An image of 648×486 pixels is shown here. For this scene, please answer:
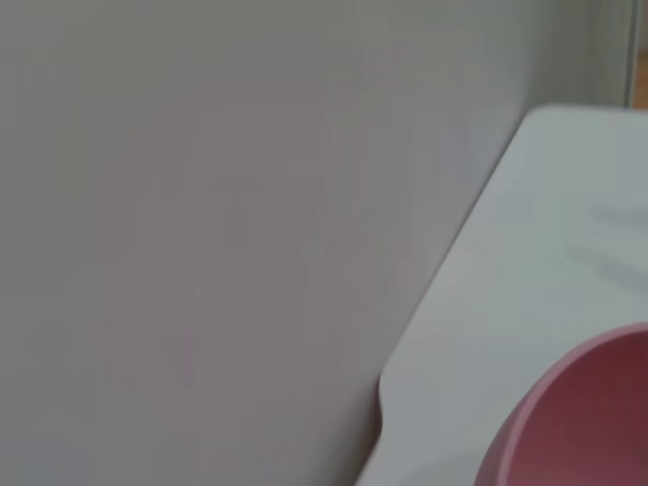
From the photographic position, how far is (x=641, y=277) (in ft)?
1.66

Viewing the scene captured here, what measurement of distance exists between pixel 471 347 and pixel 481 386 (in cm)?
3.7

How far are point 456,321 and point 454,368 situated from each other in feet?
0.16

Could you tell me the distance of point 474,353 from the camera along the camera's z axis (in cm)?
49.6

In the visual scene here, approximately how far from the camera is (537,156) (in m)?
0.68

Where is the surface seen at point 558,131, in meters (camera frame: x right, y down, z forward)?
(0.276, -0.132, 0.713)

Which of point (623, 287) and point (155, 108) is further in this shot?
point (623, 287)

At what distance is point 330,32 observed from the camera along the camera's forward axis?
1.193 ft

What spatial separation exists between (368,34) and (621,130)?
16.40 inches

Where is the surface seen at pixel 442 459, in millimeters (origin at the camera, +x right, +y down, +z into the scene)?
(89, 151, 440)

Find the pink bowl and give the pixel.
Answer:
(577, 415)

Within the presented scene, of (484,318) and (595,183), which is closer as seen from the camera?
(484,318)

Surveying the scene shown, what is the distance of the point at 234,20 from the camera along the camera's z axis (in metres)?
0.29

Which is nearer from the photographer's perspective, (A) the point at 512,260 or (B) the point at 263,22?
(B) the point at 263,22

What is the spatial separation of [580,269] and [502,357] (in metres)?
0.11

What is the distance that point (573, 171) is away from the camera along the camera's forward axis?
0.64 m

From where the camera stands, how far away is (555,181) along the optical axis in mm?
628

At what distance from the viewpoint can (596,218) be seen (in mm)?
572
